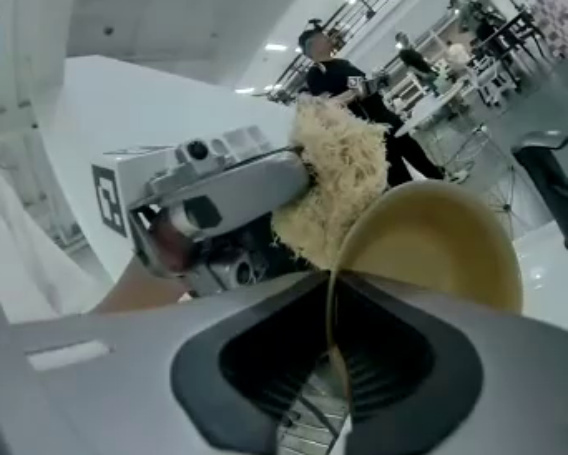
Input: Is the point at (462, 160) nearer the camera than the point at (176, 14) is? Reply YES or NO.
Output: YES
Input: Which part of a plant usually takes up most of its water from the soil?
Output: The roots
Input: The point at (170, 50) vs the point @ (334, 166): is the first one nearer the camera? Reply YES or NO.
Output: NO
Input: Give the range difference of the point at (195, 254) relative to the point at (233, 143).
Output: -9.2 feet
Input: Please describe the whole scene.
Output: A gripper at the bottom of the view holds the edge of a tan bowl, while another device with cameras and a black-and-white marker is next to a shaggy, pale yellow bundle. Behind them is a bright indoor space with people, tables and chairs. The view is tilted and a little blurry.
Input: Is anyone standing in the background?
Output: Yes, someone is.
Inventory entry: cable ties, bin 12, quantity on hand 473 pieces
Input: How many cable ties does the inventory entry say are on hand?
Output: The entry lists 473 pieces on hand.
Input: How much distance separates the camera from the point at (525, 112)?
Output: 4.6 feet
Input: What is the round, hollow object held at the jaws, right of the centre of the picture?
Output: A tan bowl
